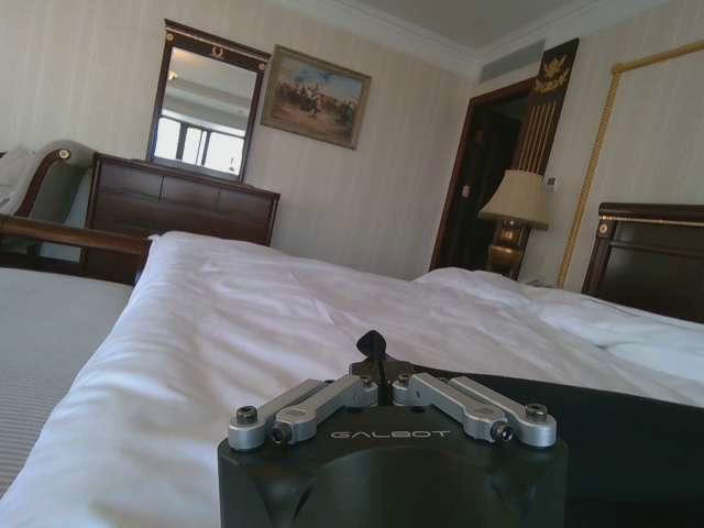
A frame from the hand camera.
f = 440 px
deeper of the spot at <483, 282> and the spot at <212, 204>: the spot at <212, 204>
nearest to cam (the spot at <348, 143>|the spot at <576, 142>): the spot at <576, 142>
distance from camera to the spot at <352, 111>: 11.7 ft
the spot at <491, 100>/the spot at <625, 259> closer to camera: the spot at <625, 259>
